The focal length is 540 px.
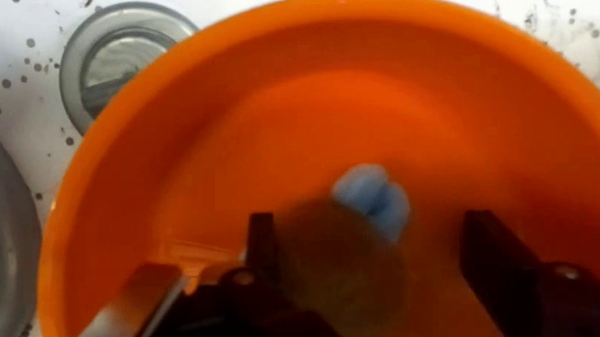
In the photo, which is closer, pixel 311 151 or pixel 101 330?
pixel 101 330

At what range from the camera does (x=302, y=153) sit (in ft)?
0.558

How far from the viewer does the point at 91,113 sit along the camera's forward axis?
0.183 m

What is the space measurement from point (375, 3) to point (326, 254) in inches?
3.27

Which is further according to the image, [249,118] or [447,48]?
[249,118]

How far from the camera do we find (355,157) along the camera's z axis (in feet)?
0.558

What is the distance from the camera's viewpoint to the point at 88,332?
101mm

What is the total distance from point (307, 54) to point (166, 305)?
74 millimetres

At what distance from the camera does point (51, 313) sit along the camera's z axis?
0.437 ft

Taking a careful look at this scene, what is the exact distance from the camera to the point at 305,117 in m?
0.164

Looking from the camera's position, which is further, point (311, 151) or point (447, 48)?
point (311, 151)

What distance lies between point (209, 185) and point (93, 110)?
0.051 m

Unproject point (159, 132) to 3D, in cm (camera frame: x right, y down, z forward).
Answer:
(-3.9, -1.0, 14.8)

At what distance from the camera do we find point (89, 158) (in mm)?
132

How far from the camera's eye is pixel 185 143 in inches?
6.36

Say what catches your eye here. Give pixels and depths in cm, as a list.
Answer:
- orange bowl (358, 98): 16.1 cm

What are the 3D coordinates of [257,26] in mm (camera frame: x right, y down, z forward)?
(-10, -34, 129)

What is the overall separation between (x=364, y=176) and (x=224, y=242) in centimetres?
4.8
